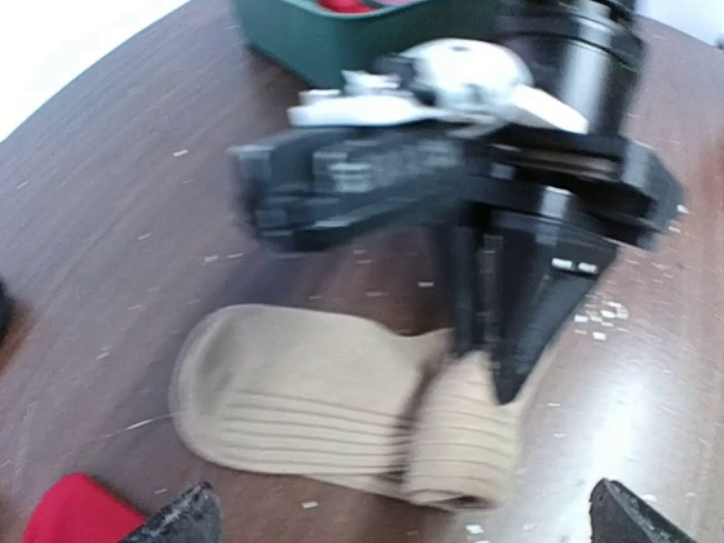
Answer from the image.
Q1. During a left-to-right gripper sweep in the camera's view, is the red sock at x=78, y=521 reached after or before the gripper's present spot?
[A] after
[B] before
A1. B

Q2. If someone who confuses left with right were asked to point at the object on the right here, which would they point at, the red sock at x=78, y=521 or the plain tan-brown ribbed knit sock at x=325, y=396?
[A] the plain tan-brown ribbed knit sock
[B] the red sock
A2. B

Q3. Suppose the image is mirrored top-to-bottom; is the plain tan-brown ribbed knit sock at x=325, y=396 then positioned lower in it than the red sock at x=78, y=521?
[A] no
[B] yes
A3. B

